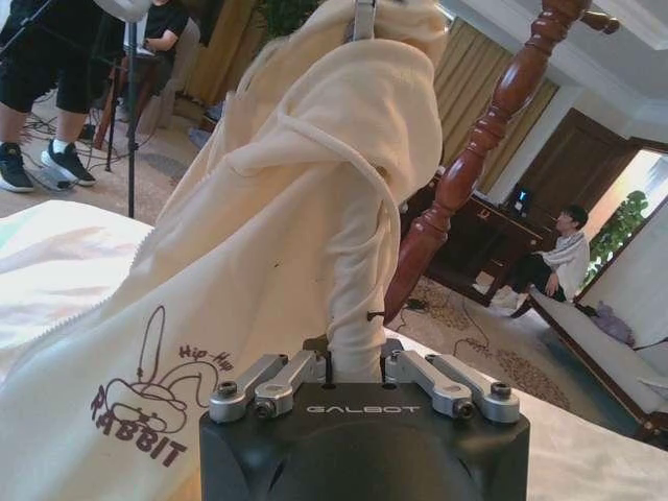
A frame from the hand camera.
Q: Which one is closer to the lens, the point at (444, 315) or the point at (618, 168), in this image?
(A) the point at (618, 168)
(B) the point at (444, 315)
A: (B) the point at (444, 315)
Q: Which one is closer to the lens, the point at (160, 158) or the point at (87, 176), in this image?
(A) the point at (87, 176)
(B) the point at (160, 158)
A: (A) the point at (87, 176)
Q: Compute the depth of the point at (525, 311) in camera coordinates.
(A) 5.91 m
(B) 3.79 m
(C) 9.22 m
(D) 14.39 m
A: (B) 3.79 m
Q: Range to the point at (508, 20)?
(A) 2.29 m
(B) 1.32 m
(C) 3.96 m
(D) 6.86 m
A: (C) 3.96 m
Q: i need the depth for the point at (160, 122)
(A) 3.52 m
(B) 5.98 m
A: (A) 3.52 m
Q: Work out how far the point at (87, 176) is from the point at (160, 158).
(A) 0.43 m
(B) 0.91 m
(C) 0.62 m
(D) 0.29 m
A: (B) 0.91 m
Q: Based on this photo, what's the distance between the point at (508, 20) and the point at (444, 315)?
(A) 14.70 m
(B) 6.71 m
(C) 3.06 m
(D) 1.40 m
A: (C) 3.06 m
